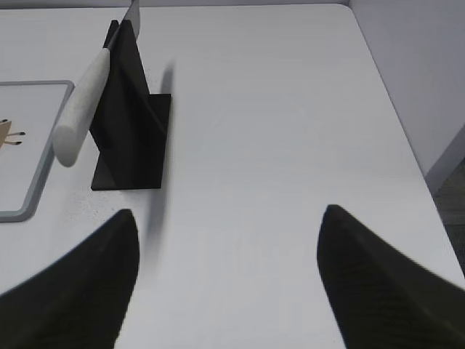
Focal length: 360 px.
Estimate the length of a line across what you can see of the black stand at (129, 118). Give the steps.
Actual span: about 17.0 cm
Opposite edges: (121, 189), (138, 51)
Span in pixels = sqrt((138 - 121)^2 + (189 - 51)^2) = 139 px
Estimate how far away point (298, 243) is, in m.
0.360
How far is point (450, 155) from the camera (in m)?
0.380
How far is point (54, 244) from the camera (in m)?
0.362
